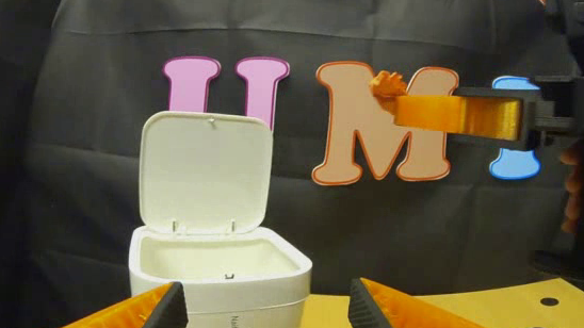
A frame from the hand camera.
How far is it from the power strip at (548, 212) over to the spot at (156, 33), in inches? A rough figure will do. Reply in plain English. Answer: This image doesn't seem to have a power strip in it.
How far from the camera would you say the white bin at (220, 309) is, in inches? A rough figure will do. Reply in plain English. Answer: The distance from the camera to the white bin at (220, 309) is 12 inches.
